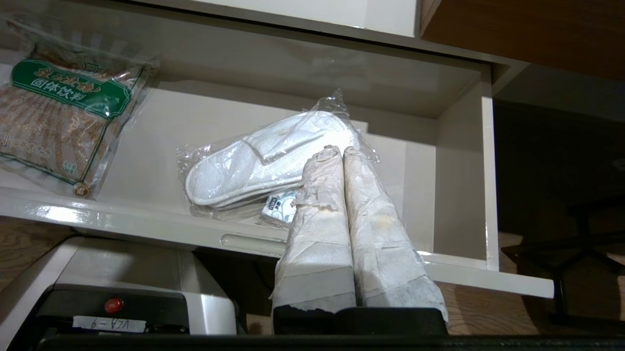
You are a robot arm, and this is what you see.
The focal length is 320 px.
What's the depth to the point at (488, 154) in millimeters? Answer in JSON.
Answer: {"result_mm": 406}
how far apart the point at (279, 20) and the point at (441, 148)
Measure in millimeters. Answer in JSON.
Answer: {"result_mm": 328}
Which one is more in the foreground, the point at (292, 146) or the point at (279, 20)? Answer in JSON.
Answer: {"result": "point at (279, 20)"}
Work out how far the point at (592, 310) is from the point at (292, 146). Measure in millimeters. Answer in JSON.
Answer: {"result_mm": 1050}
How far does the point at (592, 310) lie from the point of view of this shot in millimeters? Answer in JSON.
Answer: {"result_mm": 912}
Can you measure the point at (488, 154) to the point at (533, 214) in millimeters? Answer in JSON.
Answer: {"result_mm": 705}
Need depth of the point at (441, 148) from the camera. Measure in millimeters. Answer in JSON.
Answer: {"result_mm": 529}
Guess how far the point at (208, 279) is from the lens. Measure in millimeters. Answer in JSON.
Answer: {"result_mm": 607}
